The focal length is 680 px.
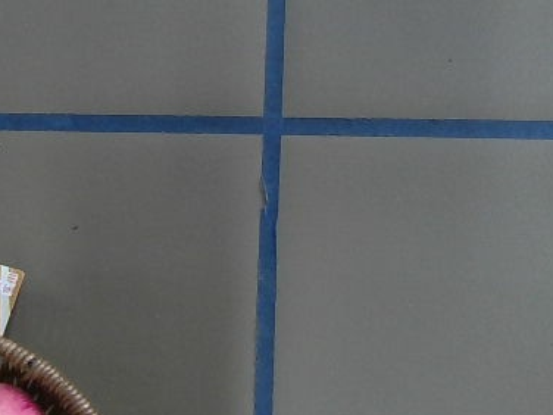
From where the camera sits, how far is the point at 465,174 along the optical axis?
0.376 metres

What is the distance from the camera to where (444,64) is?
14.92 inches

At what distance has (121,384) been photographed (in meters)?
0.377

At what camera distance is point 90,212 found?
1.255ft

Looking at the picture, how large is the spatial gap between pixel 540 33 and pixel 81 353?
1.014ft

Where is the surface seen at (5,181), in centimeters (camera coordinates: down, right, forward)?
(-1.5, -15.7, 38.5)

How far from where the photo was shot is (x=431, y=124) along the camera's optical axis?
378mm

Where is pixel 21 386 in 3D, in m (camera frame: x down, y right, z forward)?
(0.091, -0.130, 0.343)

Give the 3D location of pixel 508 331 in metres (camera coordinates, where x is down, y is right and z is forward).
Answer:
(0.066, 0.122, 0.371)

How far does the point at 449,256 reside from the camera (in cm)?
37.4

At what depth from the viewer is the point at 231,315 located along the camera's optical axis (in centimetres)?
37.7

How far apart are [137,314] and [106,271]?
0.030 meters

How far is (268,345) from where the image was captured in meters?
0.375

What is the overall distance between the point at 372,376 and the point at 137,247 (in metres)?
0.147

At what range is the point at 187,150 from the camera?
0.382 meters

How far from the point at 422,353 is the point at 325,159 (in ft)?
0.383

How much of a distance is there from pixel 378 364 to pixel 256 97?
6.32 inches

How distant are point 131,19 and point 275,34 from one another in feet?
0.276
